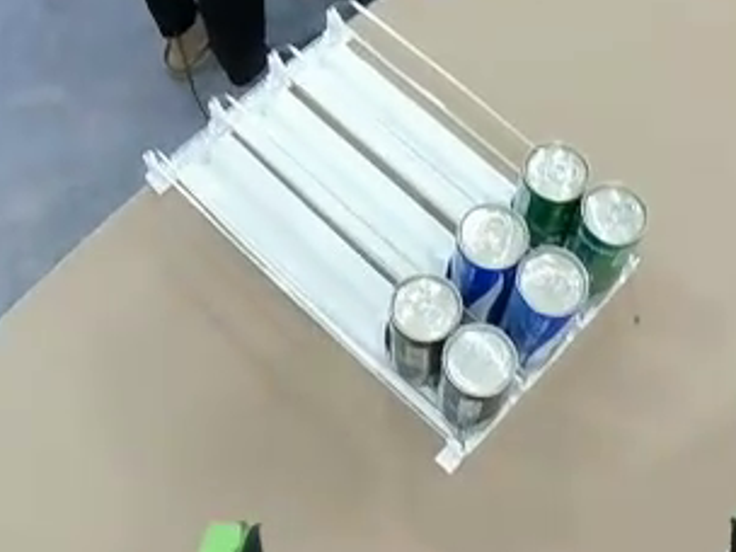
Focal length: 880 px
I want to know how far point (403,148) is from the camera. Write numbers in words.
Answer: Eighty centimetres.
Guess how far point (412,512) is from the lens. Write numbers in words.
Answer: Sixty-eight centimetres.
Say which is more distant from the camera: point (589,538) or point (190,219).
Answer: Point (190,219).
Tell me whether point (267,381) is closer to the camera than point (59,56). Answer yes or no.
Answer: Yes.
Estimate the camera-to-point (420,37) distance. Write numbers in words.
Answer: Eighty-five centimetres.
